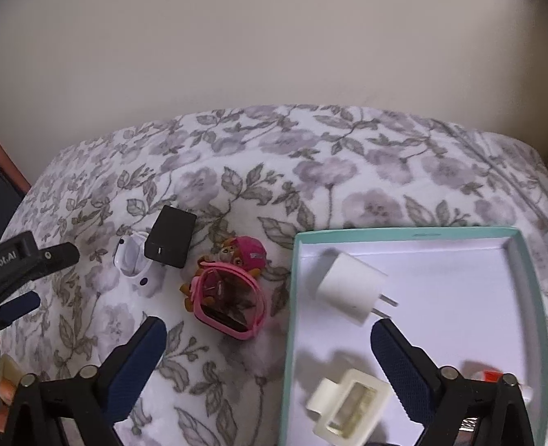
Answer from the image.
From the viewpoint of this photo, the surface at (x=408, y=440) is 0.109 m away.
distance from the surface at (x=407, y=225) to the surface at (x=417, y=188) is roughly 0.055 m
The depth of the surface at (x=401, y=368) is 0.073 m.
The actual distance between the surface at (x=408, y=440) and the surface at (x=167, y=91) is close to 0.610 m.
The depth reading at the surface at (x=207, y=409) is 0.152 m.
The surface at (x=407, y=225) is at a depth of 0.218 m.
